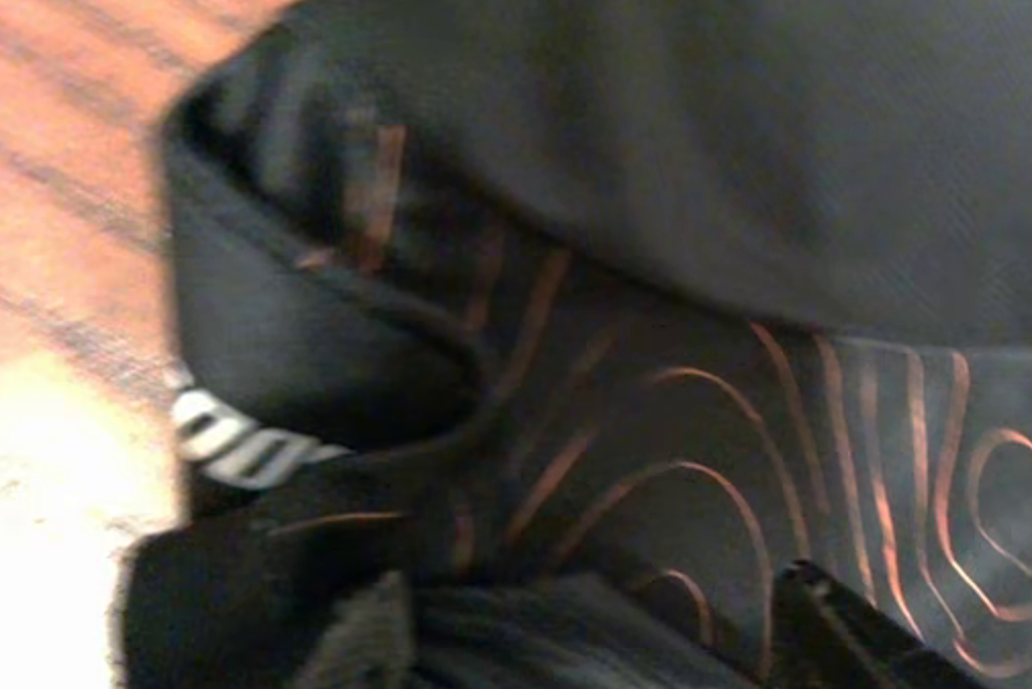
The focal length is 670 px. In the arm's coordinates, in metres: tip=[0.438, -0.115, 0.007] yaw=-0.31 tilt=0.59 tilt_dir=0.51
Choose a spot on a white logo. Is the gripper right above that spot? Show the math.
White logo: pixel (256, 454)
Spot straight below the gripper: (560, 575)
Gap right in the picture ≈ -0.042 m
Gap up in the picture ≈ 0.022 m
Picture right, in the arm's axes = (cos(yaw), sin(yaw)) = (cos(-0.31), sin(-0.31)) = (0.952, -0.305)
Picture up, in the arm's axes = (-sin(yaw), cos(yaw)) = (0.305, 0.952)
Move = gap right × picture right + gap up × picture up = -0.042 × (0.952, -0.305) + 0.022 × (0.305, 0.952) = (-0.033, 0.034) m
New position = tip + move = (0.438, -0.115) + (-0.033, 0.034) = (0.405, -0.081) m
Length of the move = √((-0.033)² + 0.034²) = 0.047 m
Lined up (within 0.02 m)? 0.047 ≥ 0.02, so no
